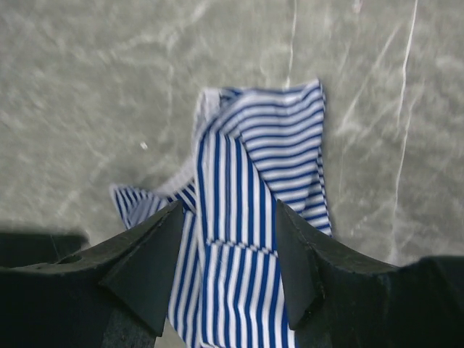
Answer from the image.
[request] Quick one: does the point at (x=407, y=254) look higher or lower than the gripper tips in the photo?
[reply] lower
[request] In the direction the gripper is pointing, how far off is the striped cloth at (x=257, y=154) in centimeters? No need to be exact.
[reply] ~9 centimetres
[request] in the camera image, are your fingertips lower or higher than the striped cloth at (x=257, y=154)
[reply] lower
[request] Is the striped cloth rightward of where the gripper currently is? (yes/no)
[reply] yes
